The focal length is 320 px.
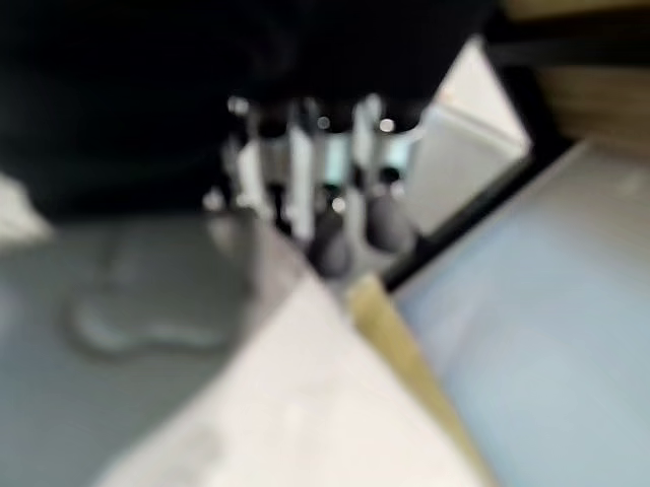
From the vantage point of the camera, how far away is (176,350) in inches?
2.83

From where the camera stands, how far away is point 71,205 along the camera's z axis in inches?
2.73

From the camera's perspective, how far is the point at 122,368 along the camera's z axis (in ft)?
0.214

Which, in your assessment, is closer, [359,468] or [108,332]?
[108,332]

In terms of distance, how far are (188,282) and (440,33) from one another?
76 millimetres

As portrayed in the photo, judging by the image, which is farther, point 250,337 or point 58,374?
point 250,337

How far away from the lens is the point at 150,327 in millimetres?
68

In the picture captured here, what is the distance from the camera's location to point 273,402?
0.087 metres

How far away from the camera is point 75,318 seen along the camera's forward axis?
65 millimetres

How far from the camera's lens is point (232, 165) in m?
0.085

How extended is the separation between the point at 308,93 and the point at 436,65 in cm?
2.9

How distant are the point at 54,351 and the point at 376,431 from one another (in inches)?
3.27

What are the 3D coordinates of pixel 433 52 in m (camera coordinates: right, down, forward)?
(0.027, -0.045, 0.070)

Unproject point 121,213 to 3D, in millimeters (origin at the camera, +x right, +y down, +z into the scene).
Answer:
(-43, -10, 74)

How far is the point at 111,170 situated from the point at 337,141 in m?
0.053

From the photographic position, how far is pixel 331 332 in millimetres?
98

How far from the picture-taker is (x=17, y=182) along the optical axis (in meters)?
0.063

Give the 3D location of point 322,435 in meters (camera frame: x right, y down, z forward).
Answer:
(0.003, 0.048, 0.088)

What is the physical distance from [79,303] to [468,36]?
100mm

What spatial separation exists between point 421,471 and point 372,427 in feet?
0.087

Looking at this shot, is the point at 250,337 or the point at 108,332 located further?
the point at 250,337
